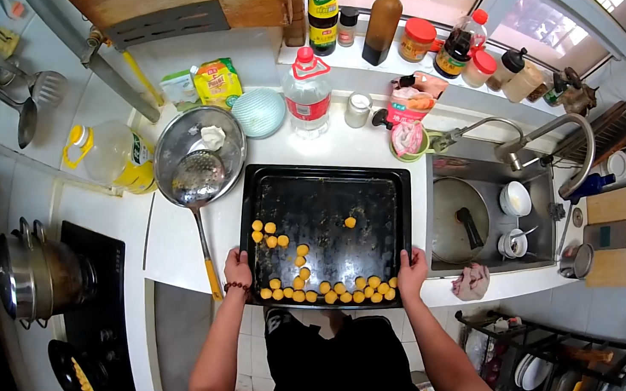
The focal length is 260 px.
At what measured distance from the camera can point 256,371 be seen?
136.8cm

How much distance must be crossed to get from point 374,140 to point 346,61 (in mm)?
242

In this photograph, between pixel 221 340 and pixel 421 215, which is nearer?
pixel 221 340

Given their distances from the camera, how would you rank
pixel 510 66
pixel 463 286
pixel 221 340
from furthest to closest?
pixel 463 286
pixel 510 66
pixel 221 340

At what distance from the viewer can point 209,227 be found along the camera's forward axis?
0.70m

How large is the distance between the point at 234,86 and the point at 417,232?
63.4 centimetres

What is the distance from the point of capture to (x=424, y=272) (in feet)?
1.87

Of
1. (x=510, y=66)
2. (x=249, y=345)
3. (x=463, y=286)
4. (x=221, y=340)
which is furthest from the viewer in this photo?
(x=249, y=345)

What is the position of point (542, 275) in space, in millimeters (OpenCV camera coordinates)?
(810, 301, 634)

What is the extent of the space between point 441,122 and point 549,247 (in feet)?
2.29

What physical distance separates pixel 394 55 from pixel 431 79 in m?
0.13

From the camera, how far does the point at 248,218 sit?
66.5cm

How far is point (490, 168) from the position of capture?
0.80 metres

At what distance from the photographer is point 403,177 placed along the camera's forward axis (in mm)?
663

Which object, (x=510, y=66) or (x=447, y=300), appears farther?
(x=447, y=300)

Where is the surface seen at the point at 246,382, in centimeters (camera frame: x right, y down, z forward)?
(-45.7, 119.6, 132.5)

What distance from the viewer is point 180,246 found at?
2.302 feet

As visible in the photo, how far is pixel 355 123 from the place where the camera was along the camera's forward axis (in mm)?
699

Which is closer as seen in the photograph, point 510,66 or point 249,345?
point 510,66

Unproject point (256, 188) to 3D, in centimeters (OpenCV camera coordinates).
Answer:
(-15.1, -1.8, 68.7)

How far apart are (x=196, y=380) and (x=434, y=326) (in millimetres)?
468

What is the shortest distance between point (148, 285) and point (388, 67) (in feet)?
3.18

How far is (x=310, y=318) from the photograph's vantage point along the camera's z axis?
136.6 centimetres
